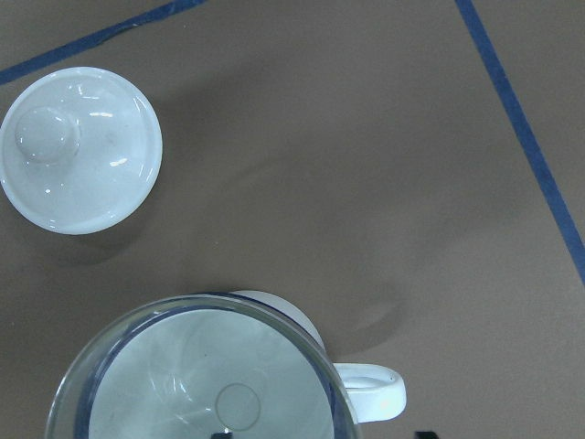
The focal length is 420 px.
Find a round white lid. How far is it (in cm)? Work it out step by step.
Position in the image: (82, 139)
Edges: (80, 67), (80, 233)
Size in the image = 233 - 67 = 166 px
Real size: about 10.5 cm
Distance = focal length * real size / size in the image = 420 * 10.5 / 166 = 26.6 cm
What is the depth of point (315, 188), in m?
0.270
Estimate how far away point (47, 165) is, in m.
0.258
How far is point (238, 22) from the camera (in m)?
0.283
